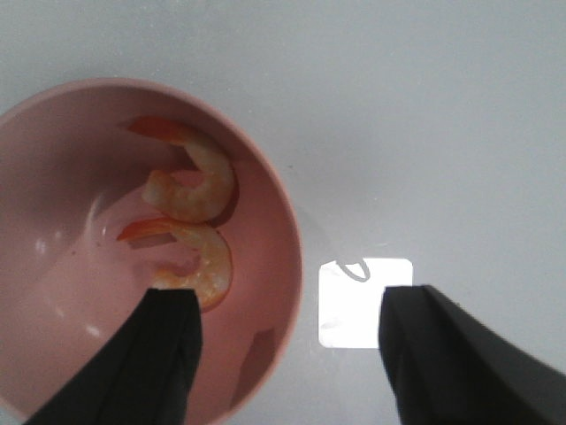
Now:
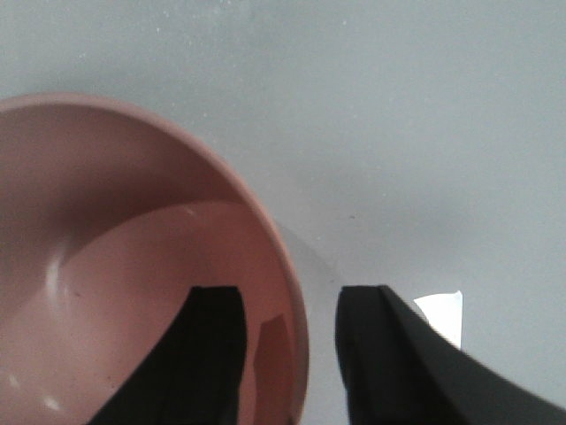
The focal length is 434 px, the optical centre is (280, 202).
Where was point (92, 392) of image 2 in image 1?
[82, 301]
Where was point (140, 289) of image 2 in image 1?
[118, 219]
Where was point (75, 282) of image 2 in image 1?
[62, 215]
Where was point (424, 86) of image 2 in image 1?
[345, 48]
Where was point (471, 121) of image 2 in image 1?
[383, 76]
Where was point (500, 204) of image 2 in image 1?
[405, 142]
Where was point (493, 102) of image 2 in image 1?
[399, 61]
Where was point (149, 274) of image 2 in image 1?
[125, 206]
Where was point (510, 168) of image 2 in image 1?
[412, 114]
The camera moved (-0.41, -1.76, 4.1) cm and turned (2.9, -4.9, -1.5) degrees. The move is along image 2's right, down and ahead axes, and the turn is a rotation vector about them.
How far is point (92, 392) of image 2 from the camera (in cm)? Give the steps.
Same point in image 1: (82, 301)
Lens distortion: small
Corrected for the turn = (82, 301) rotated by (-2.9, 4.9, 1.5) degrees = (120, 316)
Shift in y = 316 - 392 = -76 px
Pixels from centre = 316 - 202 = 114 px
Depth = (focal length · move down - pixels from centre · move ahead) / shift = (434 · (-1.76) - 114 · 4.1) / (-76) = (-763.84 - 467.4) / (-76) = -1231.24 / (-76) = 16.2 cm
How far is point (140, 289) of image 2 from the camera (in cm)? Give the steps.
Same point in image 1: (118, 219)
Lens distortion: small
Corrected for the turn = (118, 219) rotated by (-2.9, 4.9, 1.5) degrees = (158, 237)
Shift in y = 237 - 289 = -52 px
Pixels from centre = 237 - 202 = 35 px
Depth = (focal length · move down - pixels from centre · move ahead) / shift = (434 · (-1.76) - 35 · 4.1) / (-52) = (-763.84 - 143.5) / (-52) = -907.34 / (-52) = 17.4 cm
